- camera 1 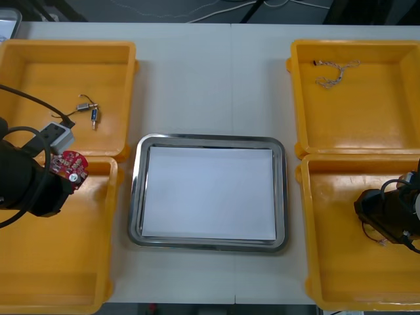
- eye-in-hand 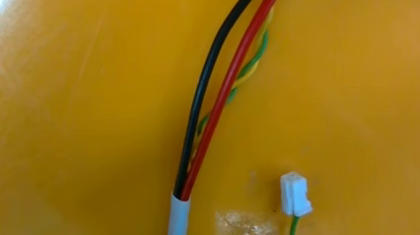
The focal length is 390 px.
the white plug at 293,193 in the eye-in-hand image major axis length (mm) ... 10
